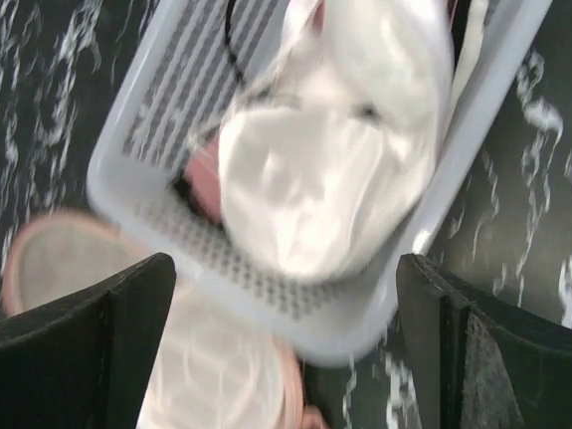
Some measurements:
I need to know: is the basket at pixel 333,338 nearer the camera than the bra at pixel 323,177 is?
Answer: yes
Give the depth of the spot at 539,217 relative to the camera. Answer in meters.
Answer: ~0.298 m
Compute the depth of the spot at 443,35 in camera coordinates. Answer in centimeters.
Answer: ~23.4 cm
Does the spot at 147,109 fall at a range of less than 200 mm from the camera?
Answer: no
